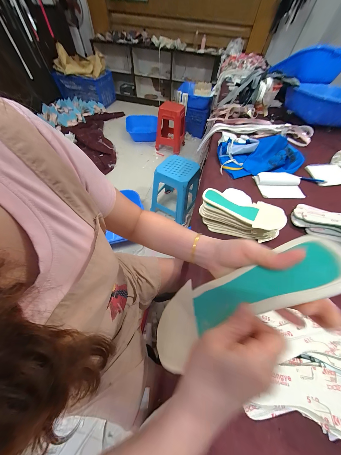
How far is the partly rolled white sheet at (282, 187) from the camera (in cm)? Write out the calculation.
Edges: (252, 178), (300, 179)
Real size ≈ 22.9 cm
Apparent size = √((300 - 252)² + (179 - 178)²) = 48 px
Focal length ≈ 140 px
Distance from the camera = focal length × real size / apparent size = 140 × 22.9 / 48 = 66.8 cm
